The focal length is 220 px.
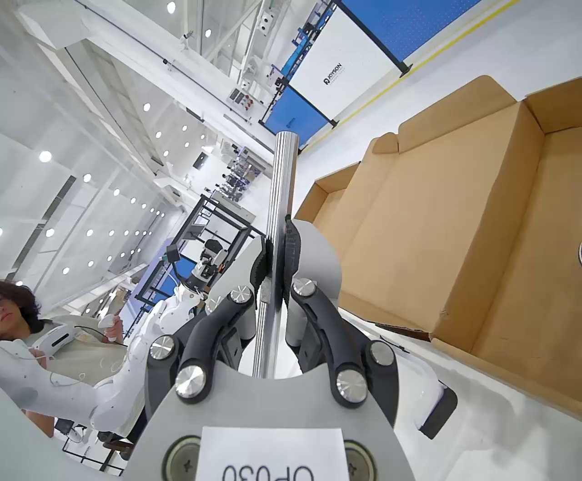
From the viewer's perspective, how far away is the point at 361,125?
8.695 ft

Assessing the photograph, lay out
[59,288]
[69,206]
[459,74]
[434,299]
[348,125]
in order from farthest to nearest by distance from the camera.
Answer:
[59,288], [69,206], [348,125], [459,74], [434,299]

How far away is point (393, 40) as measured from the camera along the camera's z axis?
2.217m

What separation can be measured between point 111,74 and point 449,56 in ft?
15.778

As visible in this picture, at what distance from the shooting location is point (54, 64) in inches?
100.47

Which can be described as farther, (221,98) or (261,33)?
(261,33)

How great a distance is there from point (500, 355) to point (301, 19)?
18.315 ft

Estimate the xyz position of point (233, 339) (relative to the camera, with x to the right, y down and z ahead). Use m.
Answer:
(-0.018, 0.035, 0.084)

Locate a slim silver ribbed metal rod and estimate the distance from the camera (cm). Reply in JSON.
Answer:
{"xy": [283, 181], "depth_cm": 12.8}

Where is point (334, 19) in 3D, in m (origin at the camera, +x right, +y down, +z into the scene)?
(0.611, -2.573, 2.268)

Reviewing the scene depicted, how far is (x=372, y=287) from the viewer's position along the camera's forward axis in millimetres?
314

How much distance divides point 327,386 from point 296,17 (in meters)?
5.666

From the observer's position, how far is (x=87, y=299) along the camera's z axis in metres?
4.813

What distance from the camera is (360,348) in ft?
0.249

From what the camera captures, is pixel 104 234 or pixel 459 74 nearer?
pixel 459 74

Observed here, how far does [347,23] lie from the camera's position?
88.48 inches

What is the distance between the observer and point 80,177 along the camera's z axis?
406.4 centimetres

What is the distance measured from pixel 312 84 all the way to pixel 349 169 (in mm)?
3391
